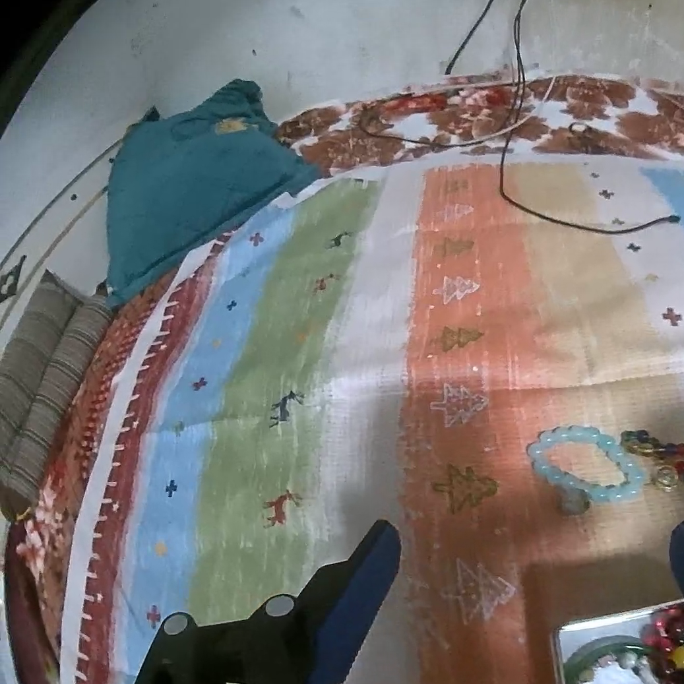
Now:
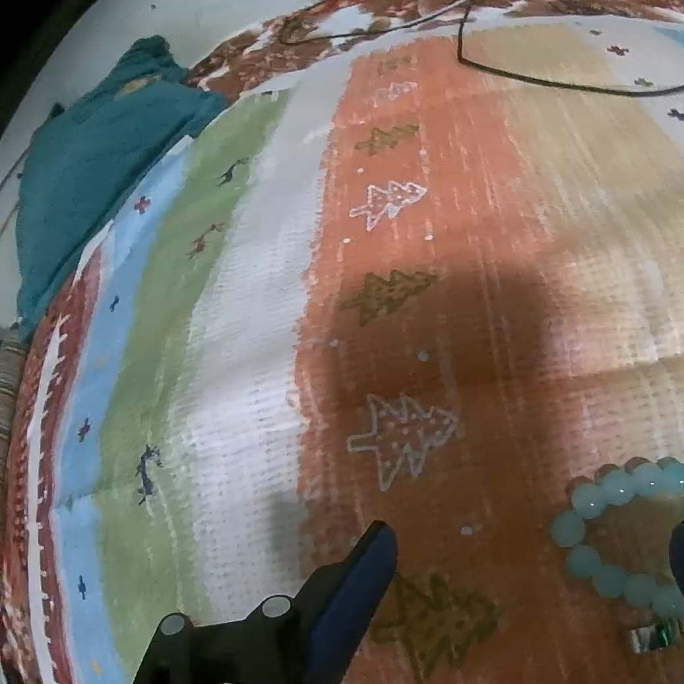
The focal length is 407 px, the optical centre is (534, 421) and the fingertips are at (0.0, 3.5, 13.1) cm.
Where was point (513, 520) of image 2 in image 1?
[510, 447]
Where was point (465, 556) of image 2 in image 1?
[484, 460]
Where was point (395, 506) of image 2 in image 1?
[452, 435]
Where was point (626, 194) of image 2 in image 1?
[587, 299]
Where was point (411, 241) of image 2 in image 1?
[469, 314]
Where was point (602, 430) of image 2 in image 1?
[558, 411]
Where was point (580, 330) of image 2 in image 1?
[552, 366]
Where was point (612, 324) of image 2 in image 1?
[569, 365]
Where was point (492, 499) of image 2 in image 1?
[501, 437]
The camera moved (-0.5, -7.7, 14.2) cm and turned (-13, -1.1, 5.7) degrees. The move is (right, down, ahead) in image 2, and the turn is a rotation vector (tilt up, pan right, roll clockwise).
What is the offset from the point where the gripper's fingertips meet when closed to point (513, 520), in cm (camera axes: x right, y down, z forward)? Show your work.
In image 1: (510, 447)
Lens distortion: small
Without the rotation = (510, 447) rotated by (13, 1.1, -5.7) degrees = (516, 356)
Disparity in y = 356 - 520 = -164 px
Pixels from centre = 356 - 421 = -65 px
Depth = (focal length * move down - pixels from centre * move ahead) / disparity = (407 * (-7.7) - (-65) * 14.2) / (-164) = (-3133.9 - (-923)) / (-164) = -2210.9 / (-164) = 13.5 cm
Right of the camera = (x - centre x) * depth / focal length = (513 - 534) * 13.5 / 407 = -0.7 cm
Down from the camera = (y - centre y) * depth / focal length = (520 - 421) * 13.5 / 407 = 3.3 cm
Offset = (right, down, depth) - fingertips = (-0.7, 3.3, 13.5) - (0.0, 3.5, 13.1) = (-0.7, -0.2, 0.4) cm
Would the fingertips close on that exact spot? yes
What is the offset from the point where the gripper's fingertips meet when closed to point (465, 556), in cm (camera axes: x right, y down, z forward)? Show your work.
In image 1: (484, 460)
Lens distortion: small
Without the rotation = (484, 460) rotated by (13, 1.1, -5.7) degrees = (491, 372)
Disparity in y = 372 - 556 = -184 px
Pixels from centre = 372 - 421 = -49 px
Depth = (focal length * move down - pixels from centre * move ahead) / disparity = (407 * (-7.7) - (-49) * 14.2) / (-184) = (-3133.9 - (-695.8)) / (-184) = -2438.1 / (-184) = 13.3 cm
Right of the camera ≈ -2.3 cm
Down from the camera ≈ 4.6 cm
Offset = (right, down, depth) - fingertips = (-2.3, 4.6, 13.3) - (0.0, 3.5, 13.1) = (-2.3, 1.1, 0.2) cm
Would the fingertips close on that exact spot? maybe
